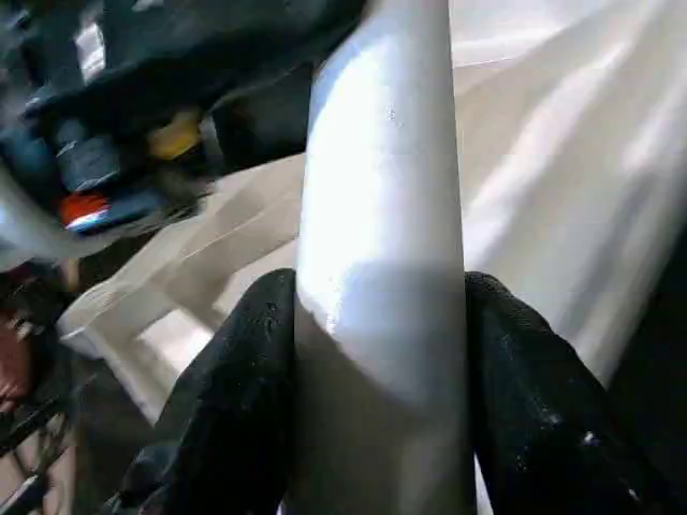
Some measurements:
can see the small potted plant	No
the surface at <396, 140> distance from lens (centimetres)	9.3
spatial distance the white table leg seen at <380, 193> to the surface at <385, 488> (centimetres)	5.6
